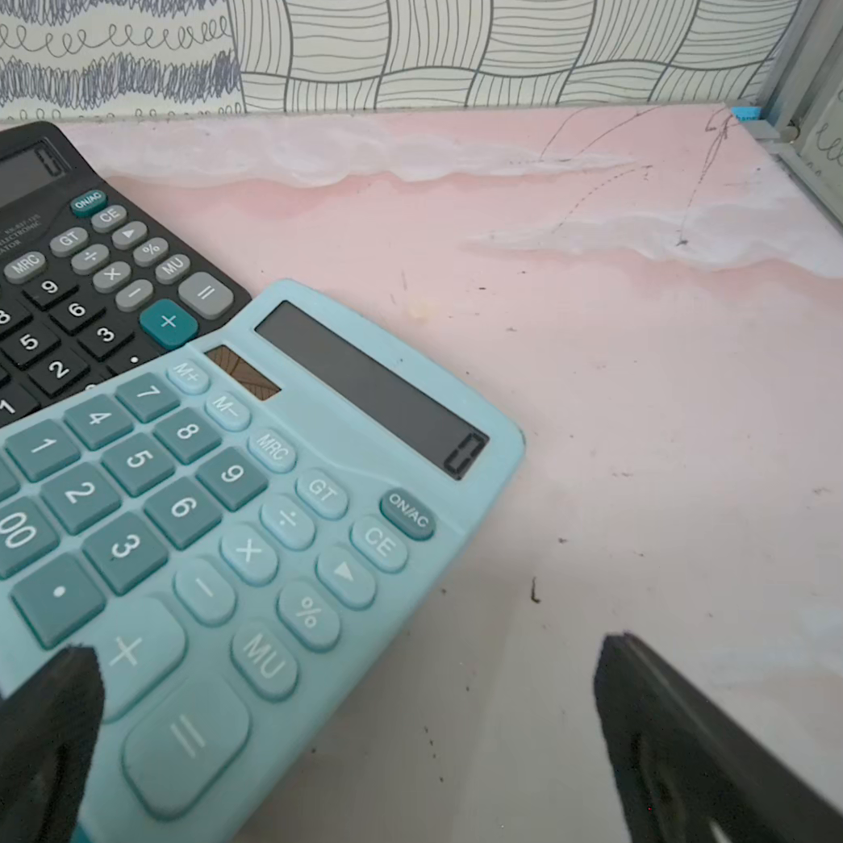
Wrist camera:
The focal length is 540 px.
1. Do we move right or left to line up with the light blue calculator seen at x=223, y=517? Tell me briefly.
Left.
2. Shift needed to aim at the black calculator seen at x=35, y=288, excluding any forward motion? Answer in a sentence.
Shift it 12.9 cm left and 1.2 cm up.
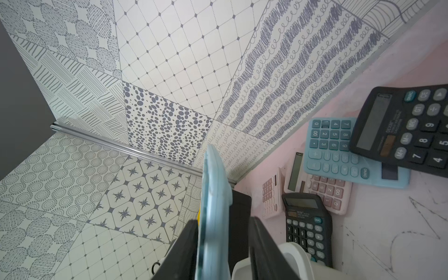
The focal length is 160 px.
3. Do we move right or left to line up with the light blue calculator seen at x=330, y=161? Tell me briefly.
Right.
